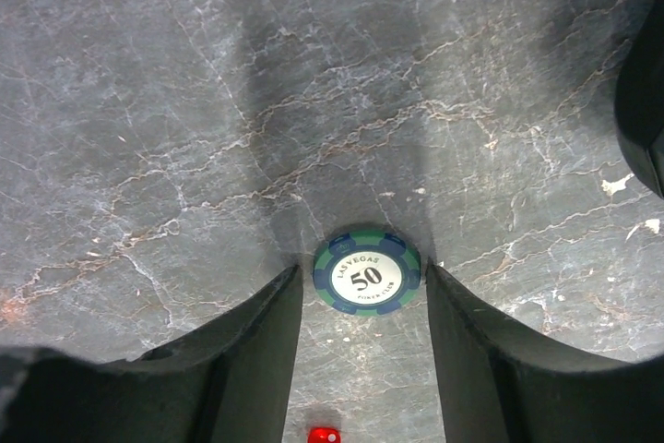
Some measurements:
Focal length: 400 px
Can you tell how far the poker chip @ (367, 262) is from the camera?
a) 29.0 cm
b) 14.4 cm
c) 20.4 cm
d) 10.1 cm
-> b
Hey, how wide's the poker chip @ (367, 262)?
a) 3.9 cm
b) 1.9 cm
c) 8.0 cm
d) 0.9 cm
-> a
